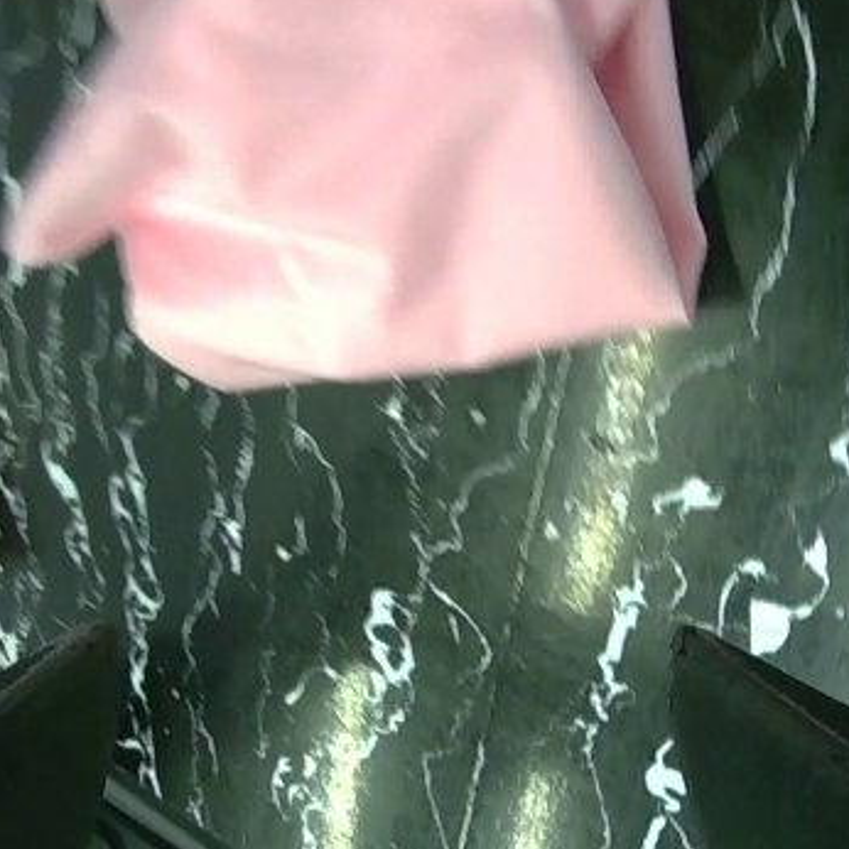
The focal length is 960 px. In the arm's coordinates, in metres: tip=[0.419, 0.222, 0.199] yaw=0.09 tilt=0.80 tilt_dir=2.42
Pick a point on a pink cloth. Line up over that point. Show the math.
Pink cloth: at (371, 153)
Where the gripper would land: (750, 429)
Offset right in the image ≈ -0.094 m
Offset up in the image ≈ 0.080 m
Image right, in the arm's axes = (cos(yaw), sin(yaw)) = (cos(0.09), sin(0.09)) = (0.996, 0.090)
Image up, in the arm's axes = (-sin(yaw), cos(yaw)) = (-0.090, 0.996)
Move = offset right × image right + offset up × image up = -0.094 × (0.996, 0.090) + 0.080 × (-0.090, 0.996) = (-0.101, 0.071) m
Goal = tip + move = (0.419, 0.222) + (-0.101, 0.071) = (0.318, 0.293) m
Distance to move = √((-0.101)² + 0.071²) = 0.123 m
Lined up to begin with (within 0.02 m)? 0.123 ≥ 0.02, so no
